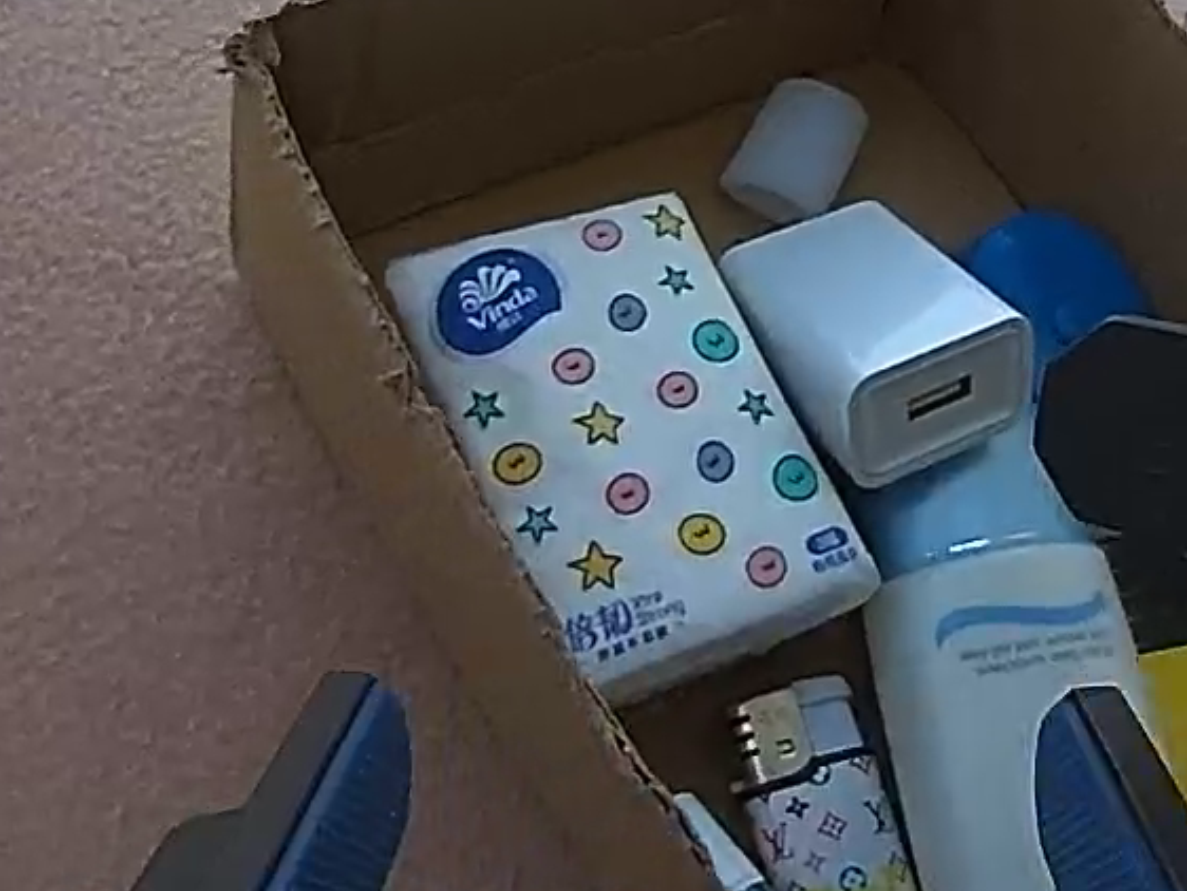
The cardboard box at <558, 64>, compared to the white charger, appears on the left side in the image.
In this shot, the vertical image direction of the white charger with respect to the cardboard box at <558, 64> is down.
